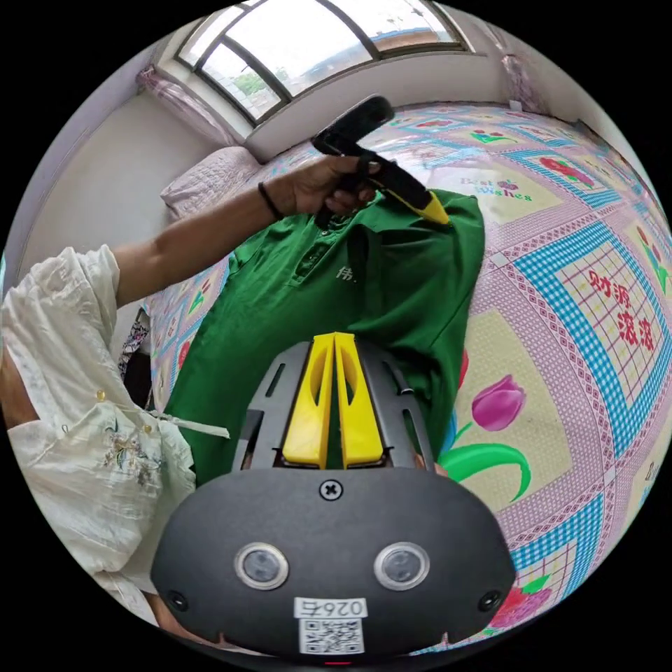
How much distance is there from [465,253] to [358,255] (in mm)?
156

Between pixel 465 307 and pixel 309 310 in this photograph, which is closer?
pixel 465 307

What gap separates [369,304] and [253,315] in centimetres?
25.2

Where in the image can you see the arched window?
(315, 42)

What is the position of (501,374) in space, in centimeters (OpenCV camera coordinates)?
(15.7, 3.0, 14.7)

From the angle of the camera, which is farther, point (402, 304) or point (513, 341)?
point (402, 304)

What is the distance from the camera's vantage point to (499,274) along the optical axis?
0.177m

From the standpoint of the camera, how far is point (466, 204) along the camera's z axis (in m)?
0.215

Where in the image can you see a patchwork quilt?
(560, 294)

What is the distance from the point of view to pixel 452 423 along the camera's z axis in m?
0.155

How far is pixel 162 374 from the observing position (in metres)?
0.619

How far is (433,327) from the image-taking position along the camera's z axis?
19.1cm

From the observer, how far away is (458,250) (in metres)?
0.206

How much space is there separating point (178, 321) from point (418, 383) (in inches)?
37.48

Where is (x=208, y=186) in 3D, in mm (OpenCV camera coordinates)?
(-1247, -1520, 1334)

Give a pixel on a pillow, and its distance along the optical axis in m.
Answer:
(210,185), 1.341 m

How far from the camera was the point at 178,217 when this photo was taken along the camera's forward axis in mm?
1326

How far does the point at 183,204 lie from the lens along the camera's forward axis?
1.284 meters

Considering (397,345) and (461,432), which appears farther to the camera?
(397,345)

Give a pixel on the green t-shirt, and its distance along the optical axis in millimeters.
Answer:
(329, 294), 294 millimeters

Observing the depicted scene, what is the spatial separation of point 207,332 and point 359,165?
1.667 feet
